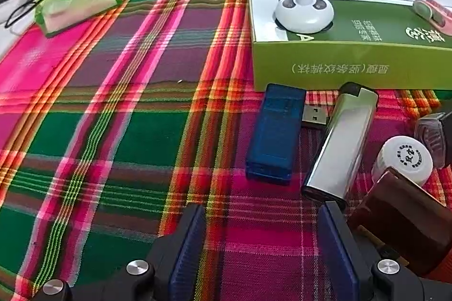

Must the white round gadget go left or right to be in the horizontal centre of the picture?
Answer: left
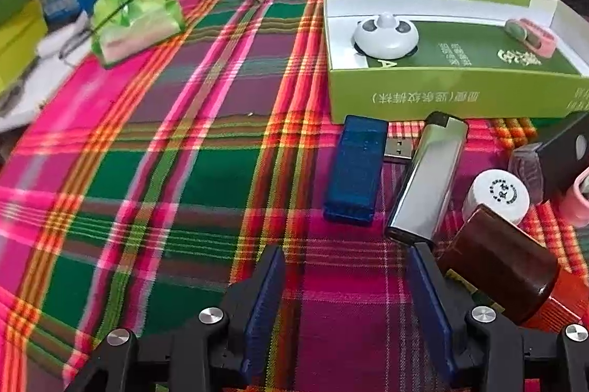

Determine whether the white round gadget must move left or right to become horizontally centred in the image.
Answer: left
